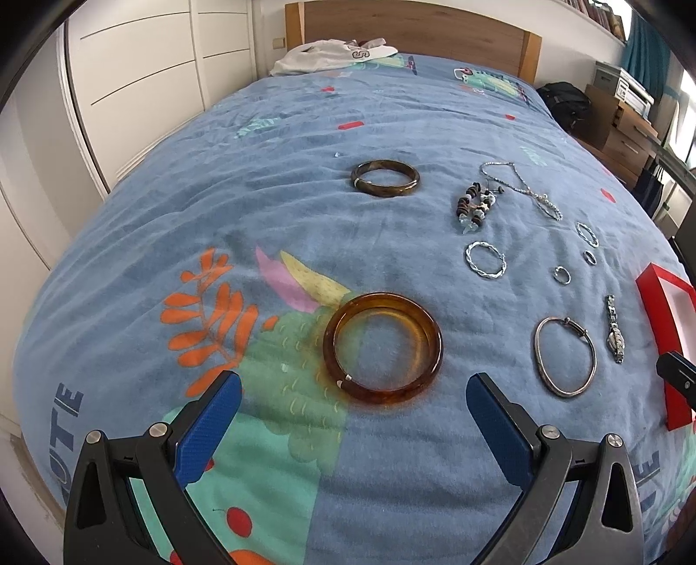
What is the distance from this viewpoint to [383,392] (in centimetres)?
15.1

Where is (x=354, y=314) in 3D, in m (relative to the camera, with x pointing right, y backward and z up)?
(0.000, -0.183, -0.012)

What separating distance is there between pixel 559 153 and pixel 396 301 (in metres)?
0.633

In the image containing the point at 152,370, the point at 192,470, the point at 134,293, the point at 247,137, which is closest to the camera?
the point at 192,470

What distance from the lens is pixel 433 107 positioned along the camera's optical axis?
1.594 ft

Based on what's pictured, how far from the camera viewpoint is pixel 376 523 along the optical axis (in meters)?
0.107

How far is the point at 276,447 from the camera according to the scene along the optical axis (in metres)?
0.134

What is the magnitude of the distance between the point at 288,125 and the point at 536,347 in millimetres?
478

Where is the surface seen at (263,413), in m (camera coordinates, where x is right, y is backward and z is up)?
(-0.055, -0.145, -0.071)

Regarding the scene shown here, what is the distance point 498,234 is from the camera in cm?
23.0

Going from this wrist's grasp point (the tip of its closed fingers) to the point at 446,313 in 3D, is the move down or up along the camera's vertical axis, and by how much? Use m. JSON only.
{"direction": "up", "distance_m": 0.022}

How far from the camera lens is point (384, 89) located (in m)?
0.607

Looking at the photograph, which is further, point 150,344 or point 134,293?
point 134,293

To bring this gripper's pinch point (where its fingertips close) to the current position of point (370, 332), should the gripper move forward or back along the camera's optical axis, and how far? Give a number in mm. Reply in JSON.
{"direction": "forward", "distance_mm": 47}

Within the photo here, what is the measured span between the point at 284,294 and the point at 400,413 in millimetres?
114

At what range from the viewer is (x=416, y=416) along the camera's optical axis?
0.478 feet

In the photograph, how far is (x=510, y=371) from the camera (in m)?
0.159

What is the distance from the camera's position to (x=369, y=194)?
25.7 cm

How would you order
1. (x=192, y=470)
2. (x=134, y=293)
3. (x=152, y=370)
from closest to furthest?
(x=192, y=470) → (x=152, y=370) → (x=134, y=293)

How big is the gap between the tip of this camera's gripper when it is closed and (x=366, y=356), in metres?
0.040

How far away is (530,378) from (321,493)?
0.518ft

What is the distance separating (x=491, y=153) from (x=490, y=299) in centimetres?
30.1

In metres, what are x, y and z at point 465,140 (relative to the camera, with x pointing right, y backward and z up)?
(0.189, -0.369, 0.264)

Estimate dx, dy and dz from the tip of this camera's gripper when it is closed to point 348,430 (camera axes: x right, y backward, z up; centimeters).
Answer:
(-0.3, -1.0, -4.3)

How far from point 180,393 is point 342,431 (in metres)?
0.117

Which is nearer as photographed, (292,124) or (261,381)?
(261,381)
